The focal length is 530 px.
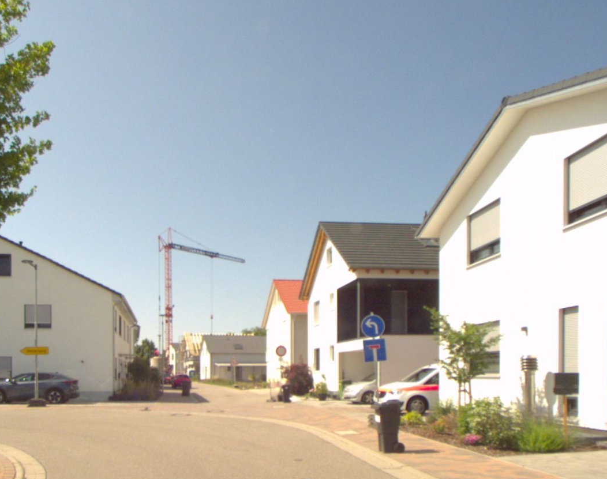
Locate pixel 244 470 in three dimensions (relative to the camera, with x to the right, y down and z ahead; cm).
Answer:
(-99, 391, 846)

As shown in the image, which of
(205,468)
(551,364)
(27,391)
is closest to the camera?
(205,468)

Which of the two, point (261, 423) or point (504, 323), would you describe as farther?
point (261, 423)

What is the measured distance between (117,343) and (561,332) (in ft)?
79.5

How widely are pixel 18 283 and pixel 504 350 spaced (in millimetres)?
24391

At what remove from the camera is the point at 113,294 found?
92.1 feet

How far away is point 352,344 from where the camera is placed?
1019 inches

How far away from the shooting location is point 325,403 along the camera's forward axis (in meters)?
25.0

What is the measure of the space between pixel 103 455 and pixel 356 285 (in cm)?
1880

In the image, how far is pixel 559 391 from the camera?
31.2 feet

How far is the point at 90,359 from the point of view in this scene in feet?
88.3

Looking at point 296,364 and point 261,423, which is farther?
point 296,364

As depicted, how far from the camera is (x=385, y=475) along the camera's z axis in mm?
8047

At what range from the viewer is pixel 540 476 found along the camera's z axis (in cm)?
774

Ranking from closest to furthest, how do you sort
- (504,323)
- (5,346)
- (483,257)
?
1. (504,323)
2. (483,257)
3. (5,346)

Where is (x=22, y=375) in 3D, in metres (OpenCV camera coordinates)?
(-15.28, 6.97, 25.83)

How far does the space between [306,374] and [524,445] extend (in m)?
23.6

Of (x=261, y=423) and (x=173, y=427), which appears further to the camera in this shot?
(x=261, y=423)

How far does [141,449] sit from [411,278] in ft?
59.4

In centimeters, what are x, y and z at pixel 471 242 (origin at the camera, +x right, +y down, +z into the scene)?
(446, 24, 1592)

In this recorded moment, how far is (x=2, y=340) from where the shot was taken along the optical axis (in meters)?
26.0

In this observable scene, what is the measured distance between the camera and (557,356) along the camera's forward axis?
457 inches

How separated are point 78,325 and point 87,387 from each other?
342cm
